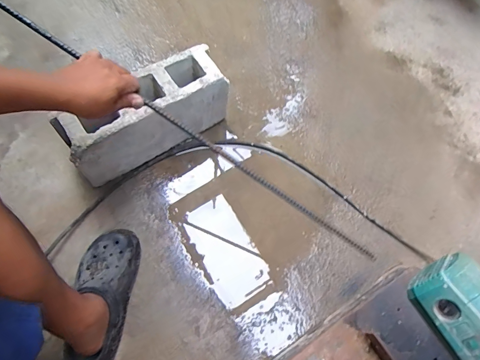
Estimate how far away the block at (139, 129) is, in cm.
83.7
